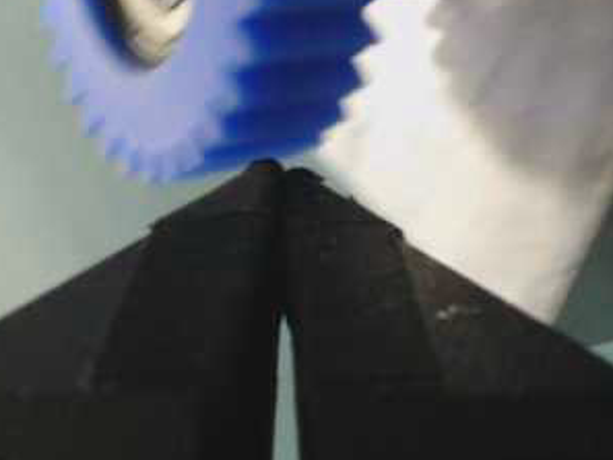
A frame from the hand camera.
the point at (73, 168) distance from viewpoint - 350 millimetres
the point at (246, 79) distance from viewpoint - 156 millimetres
the point at (593, 83) distance from viewpoint - 179 millimetres
the point at (15, 174) distance from viewpoint - 380 millimetres
the point at (461, 3) distance from viewpoint - 194 millimetres
the point at (364, 166) distance from viewpoint - 217 millimetres
